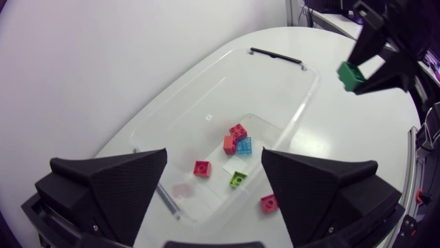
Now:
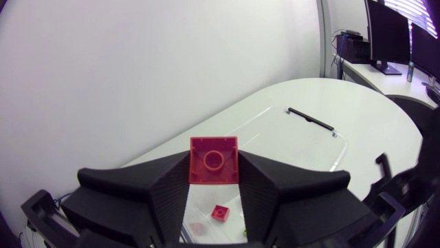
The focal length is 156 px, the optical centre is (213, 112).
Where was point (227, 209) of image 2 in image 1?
[207, 164]
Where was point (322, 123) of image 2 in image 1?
[288, 58]
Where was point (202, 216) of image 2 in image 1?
[185, 176]
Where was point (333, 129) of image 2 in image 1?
[300, 62]
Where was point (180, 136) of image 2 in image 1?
[153, 102]
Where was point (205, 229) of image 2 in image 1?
[191, 189]
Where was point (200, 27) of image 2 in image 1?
out of view
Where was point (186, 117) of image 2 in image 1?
[155, 81]
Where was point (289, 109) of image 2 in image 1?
[252, 49]
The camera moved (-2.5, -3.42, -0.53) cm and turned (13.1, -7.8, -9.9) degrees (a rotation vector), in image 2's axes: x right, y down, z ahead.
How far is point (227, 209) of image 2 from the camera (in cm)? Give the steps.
Same point in image 1: (207, 164)
Lens distortion: too large to triangulate
Depth by eye ~ 29.3 cm
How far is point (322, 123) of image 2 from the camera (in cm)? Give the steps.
Same point in image 1: (288, 58)
Lens distortion: too large to triangulate
Depth by eye ~ 22.7 cm
